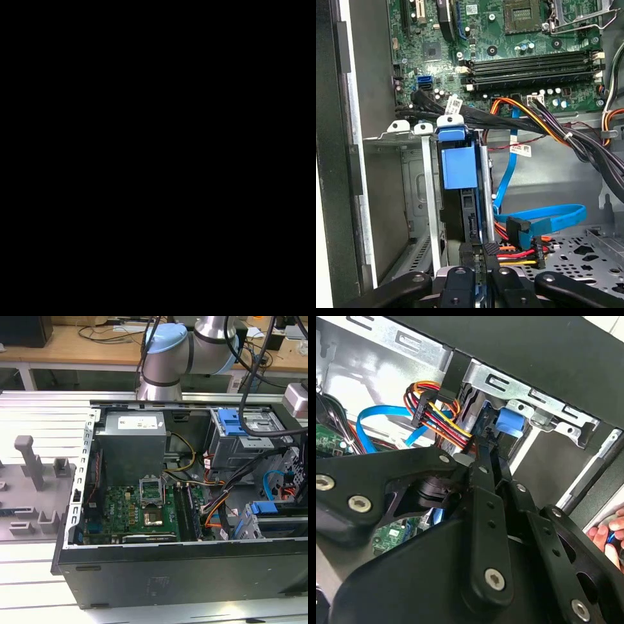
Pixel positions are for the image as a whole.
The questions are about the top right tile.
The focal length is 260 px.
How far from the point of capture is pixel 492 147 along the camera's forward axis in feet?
1.050

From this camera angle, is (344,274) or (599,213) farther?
(599,213)

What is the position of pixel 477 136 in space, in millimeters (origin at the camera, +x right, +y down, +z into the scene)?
(5, -12, 176)

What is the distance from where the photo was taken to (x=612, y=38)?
1.009ft

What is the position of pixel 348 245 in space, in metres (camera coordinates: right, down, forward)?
(-0.074, 0.056, 0.152)

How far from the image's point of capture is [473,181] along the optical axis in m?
0.166

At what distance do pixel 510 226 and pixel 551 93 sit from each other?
7.14 inches

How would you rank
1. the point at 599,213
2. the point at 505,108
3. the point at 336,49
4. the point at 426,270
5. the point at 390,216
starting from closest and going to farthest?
the point at 336,49, the point at 426,270, the point at 390,216, the point at 505,108, the point at 599,213

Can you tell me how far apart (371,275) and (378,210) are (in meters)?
0.071

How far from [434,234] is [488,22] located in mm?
254

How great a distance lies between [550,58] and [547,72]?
0.019m

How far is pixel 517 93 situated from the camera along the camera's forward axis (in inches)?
11.64

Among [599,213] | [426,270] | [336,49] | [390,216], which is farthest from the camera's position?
[599,213]

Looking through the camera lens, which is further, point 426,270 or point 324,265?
point 324,265

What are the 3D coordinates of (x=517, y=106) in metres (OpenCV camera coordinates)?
(0.048, -0.048, 0.261)

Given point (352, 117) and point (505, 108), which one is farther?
point (505, 108)

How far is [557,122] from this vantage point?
0.817 feet

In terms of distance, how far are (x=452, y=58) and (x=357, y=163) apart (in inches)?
7.80

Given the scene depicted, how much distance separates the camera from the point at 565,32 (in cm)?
29.5

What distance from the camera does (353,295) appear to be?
152 millimetres

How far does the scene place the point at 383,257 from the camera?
8.47 inches

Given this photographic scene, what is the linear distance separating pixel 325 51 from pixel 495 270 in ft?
0.510

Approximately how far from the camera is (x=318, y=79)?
0.492 ft
